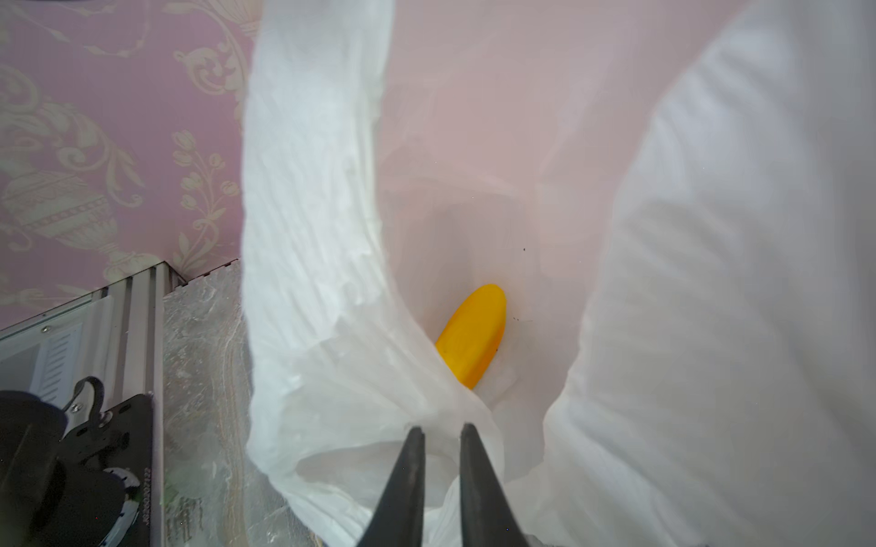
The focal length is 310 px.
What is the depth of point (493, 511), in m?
0.064
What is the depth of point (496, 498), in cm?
6.7
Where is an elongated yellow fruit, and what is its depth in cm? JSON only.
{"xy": [466, 344], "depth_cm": 29.0}
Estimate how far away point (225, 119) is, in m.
0.400
